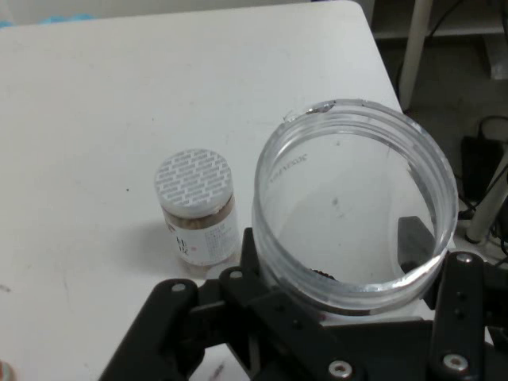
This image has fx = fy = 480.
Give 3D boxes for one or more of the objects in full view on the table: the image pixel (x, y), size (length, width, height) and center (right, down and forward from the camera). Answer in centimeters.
1. small jar with lid: [194, 187]; [6.2, 6.0, 11.8]; [-4.7, 2.8, 43.6] cm

